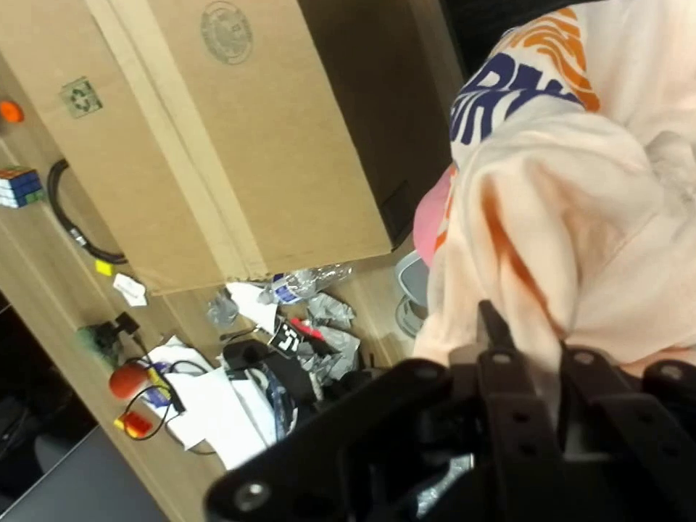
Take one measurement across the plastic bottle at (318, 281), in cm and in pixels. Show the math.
Actual size ≈ 13.2 cm
Opposite edges: (272, 291), (348, 276)
Apparent size = sqrt((348 - 272)^2 + (291 - 276)^2) = 77 px
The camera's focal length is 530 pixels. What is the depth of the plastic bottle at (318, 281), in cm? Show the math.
Depth = focal length * actual size / apparent size = 530 * 13.2 / 77 = 90.9 cm
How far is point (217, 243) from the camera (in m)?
0.59
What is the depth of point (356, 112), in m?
0.49
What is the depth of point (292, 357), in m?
1.00
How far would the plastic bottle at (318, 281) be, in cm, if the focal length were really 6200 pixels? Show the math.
Depth = focal length * actual size / apparent size = 6200 * 13.2 / 77 = 1062.9 cm
